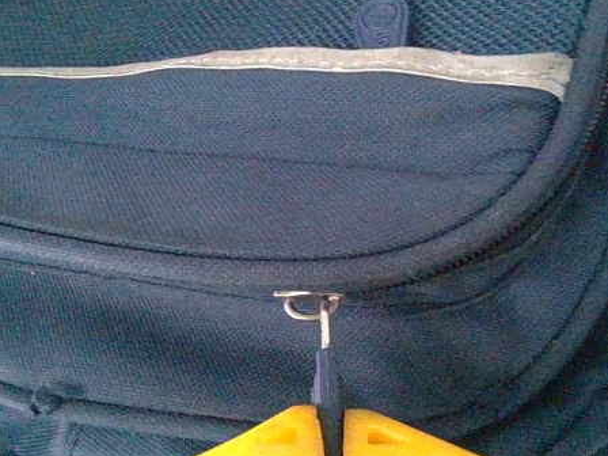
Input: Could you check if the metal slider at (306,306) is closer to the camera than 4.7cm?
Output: No
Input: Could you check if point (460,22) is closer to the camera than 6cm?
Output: No
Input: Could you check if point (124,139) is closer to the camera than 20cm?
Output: Yes
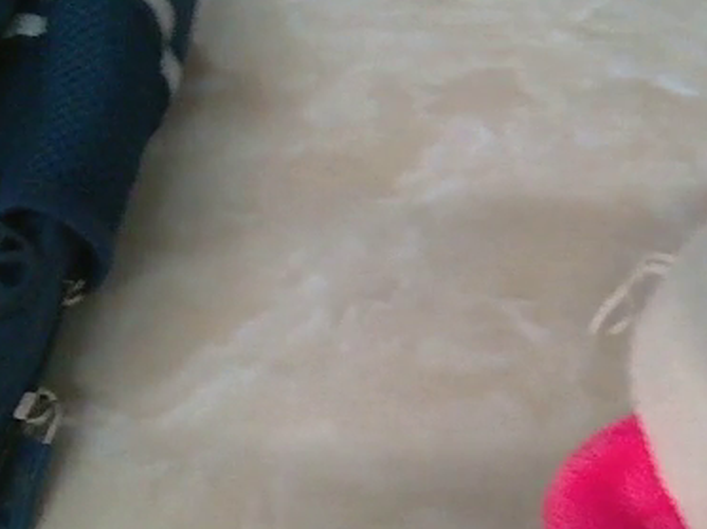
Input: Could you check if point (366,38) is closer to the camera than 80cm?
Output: Yes
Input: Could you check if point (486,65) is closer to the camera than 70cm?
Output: Yes
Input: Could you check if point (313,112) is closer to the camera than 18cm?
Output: No
